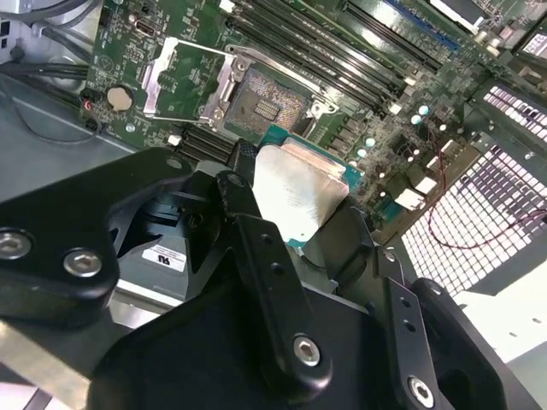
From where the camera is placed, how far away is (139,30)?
0.244 metres

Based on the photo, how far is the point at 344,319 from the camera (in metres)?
0.084

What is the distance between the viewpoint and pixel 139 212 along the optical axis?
0.326ft

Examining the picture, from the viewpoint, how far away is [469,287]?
0.231 meters

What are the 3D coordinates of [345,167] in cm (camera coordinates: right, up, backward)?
(3.0, 1.5, -14.0)

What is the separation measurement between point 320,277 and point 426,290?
0.206m

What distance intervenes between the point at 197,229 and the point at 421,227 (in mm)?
247

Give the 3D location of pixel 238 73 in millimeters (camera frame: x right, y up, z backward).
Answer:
(-26, 103, -268)

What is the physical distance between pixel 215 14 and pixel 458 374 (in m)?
0.260

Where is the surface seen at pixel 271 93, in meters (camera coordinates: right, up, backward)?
(0.000, 0.090, -0.278)

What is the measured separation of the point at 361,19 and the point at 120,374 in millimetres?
265

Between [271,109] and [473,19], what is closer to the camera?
[473,19]

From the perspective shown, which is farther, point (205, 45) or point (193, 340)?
point (205, 45)

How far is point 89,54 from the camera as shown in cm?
28.0

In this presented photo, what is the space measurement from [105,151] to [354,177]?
0.235 m

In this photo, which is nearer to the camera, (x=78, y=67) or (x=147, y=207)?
(x=147, y=207)

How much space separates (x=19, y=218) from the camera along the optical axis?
0.201ft

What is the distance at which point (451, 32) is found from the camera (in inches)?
8.02

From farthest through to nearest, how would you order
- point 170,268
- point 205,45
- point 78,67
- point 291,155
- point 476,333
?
point 78,67 > point 205,45 > point 170,268 > point 291,155 > point 476,333

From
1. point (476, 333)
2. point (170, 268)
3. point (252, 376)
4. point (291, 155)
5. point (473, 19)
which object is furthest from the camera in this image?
point (170, 268)

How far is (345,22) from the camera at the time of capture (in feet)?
0.811

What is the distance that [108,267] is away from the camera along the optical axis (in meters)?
0.062

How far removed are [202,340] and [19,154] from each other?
0.253 meters
